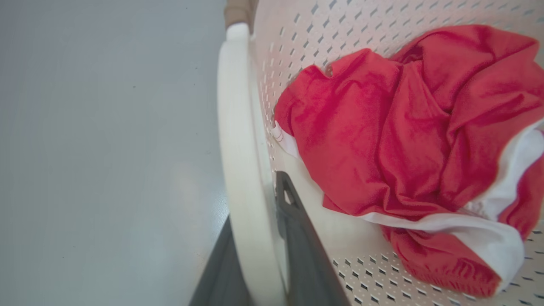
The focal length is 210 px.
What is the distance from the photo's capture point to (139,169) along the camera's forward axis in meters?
0.36

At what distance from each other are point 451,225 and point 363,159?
0.08 metres

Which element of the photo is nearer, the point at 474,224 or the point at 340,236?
the point at 474,224

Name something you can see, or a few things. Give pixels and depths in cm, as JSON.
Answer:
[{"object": "laundry basket", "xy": [361, 26], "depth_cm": 15.0}]

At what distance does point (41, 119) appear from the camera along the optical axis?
35.3 cm

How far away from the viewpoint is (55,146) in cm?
35.4

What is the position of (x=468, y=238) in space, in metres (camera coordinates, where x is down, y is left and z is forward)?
(0.066, -0.143, 0.140)

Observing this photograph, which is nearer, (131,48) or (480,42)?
(480,42)

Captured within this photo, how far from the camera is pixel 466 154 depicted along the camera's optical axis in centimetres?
15.1

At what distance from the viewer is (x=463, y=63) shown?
0.516ft

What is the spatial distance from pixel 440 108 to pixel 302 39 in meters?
0.13

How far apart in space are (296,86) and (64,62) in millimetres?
460

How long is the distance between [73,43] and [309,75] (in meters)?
0.47

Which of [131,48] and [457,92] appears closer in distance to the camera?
[457,92]

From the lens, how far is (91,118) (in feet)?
1.19

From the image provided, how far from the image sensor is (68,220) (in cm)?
34.5

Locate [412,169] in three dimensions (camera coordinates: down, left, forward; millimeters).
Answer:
(18, -115, 164)

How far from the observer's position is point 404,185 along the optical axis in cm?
16.7
